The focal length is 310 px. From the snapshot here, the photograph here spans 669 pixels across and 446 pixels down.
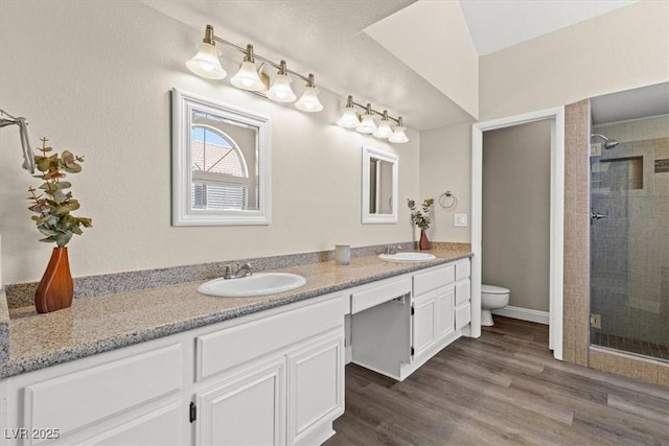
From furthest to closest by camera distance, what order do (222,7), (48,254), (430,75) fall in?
(430,75)
(222,7)
(48,254)

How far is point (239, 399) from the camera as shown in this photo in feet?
3.55

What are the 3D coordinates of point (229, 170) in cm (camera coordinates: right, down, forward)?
(-56, -28, 166)

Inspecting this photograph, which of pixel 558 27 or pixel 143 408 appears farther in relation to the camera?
pixel 558 27

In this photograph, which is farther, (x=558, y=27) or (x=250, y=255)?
(x=558, y=27)

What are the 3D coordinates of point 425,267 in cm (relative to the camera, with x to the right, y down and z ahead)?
(64, 31, 215)

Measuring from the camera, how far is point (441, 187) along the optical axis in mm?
3090

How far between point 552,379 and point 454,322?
2.35 feet

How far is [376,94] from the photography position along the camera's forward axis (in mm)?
2287

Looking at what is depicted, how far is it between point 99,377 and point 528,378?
2.45 m

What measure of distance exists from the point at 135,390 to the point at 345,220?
1.69 m

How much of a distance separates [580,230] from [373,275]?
181 centimetres

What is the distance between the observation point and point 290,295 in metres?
1.23

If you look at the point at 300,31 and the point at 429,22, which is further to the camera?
the point at 429,22

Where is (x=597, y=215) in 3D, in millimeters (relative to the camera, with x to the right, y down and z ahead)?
(2045, -57, 2402)

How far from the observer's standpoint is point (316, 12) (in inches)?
55.5

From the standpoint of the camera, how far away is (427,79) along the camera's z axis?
2076mm

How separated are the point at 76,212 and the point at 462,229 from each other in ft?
9.30

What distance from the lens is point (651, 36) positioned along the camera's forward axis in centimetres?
210

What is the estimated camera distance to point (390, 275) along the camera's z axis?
179 cm

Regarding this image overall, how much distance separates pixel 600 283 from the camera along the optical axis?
2412 millimetres

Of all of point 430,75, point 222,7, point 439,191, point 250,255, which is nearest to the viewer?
point 222,7

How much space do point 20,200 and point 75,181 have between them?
0.17 m
